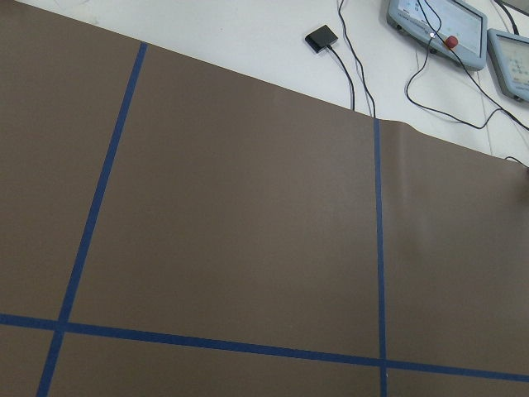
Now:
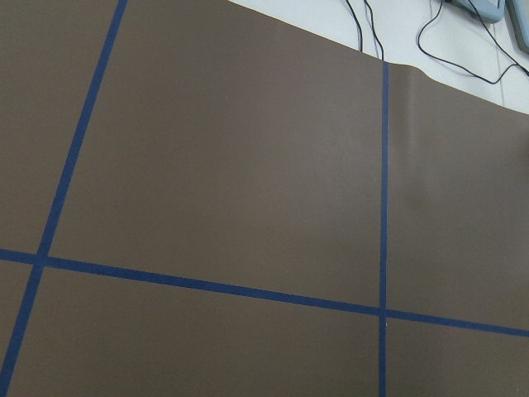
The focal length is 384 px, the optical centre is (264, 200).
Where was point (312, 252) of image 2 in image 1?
[314, 306]
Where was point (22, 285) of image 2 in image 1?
[44, 351]
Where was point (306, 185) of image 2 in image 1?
[306, 241]
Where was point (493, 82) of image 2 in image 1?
[480, 127]
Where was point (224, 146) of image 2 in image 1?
[229, 208]
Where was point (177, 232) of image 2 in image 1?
[187, 293]
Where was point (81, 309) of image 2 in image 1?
[99, 372]
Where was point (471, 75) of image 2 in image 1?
[458, 122]
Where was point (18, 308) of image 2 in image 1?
[40, 374]
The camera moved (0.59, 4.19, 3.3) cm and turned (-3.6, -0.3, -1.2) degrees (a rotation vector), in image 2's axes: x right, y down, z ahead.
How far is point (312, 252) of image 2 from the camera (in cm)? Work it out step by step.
Same point in image 1: (314, 306)
Lens distortion: small
With the camera's turn undone = (314, 306) rotated by (3.6, 0.3, 1.2) degrees = (313, 282)
Shift in y = 282 - 252 = 30 px
Pixels from centre = 282 - 200 = 82 px
Depth = (focal length * move down - pixels from centre * move ahead) / shift = (384 * 4.19 - 82 * 3.3) / 30 = (1608.96 - 270.6) / 30 = 1338.36 / 30 = 44.6 cm
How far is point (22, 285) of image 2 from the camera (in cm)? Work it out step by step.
Same point in image 1: (44, 351)
Lens distortion: small
With the camera's turn undone = (44, 351) rotated by (3.6, 0.3, 1.2) degrees = (49, 319)
Shift in y = 319 - 285 = 34 px
Pixels from centre = 319 - 200 = 119 px
Depth = (focal length * move down - pixels from centre * move ahead) / shift = (384 * 4.19 - 119 * 3.3) / 34 = (1608.96 - 392.7) / 34 = 1216.26 / 34 = 35.8 cm
